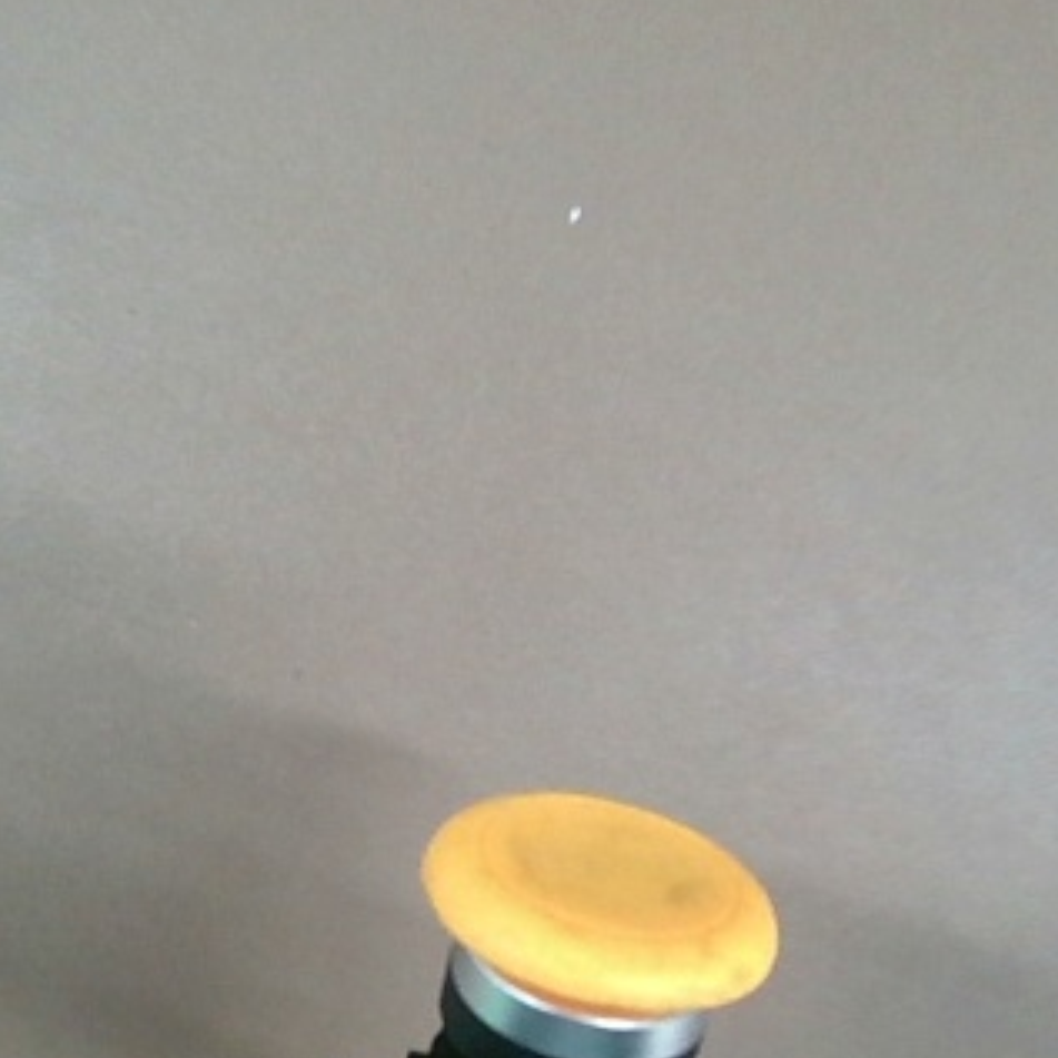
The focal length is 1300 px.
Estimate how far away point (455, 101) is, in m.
0.249
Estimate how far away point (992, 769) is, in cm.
26.9
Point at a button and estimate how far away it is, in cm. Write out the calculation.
Position in the image: (599, 909)
Opposite edges: (429, 850), (771, 964)
Apparent size = √((771 - 429)² + (964 - 850)²) = 360 px
Real size ≈ 3.6 cm
Distance from the camera = focal length · real size / apparent size = 1300 · 3.6 / 360 = 13.0 cm
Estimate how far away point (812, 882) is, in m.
0.267
